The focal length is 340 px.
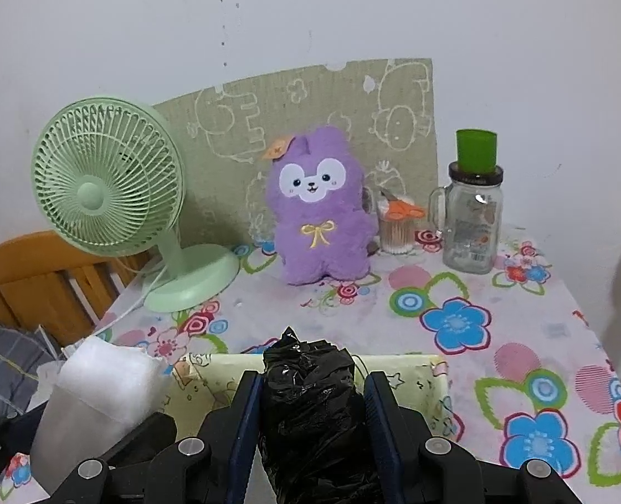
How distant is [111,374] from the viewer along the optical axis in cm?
12.2

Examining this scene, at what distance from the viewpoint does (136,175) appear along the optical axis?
335 millimetres

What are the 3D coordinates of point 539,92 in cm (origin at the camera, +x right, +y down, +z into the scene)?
(35.3, -26.5, 40.5)

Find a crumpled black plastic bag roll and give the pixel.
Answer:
(322, 448)

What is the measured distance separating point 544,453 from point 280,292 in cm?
37.5

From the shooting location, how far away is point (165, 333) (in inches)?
16.81

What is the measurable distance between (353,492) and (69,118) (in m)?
0.43

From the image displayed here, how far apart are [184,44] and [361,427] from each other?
1.848 ft

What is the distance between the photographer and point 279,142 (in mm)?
493

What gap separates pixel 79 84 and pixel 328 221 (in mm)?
537

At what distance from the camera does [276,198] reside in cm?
47.0

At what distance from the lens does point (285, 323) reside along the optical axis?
0.41m

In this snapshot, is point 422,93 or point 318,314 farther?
point 422,93

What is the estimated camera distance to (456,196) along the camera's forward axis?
1.298 ft

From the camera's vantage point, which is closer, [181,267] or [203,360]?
[203,360]

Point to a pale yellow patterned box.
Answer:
[419, 387]

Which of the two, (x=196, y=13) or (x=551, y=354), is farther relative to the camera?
(x=196, y=13)

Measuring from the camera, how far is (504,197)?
50.2 centimetres

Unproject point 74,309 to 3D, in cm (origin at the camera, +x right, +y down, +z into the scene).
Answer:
(-62.9, 13.3, 74.0)
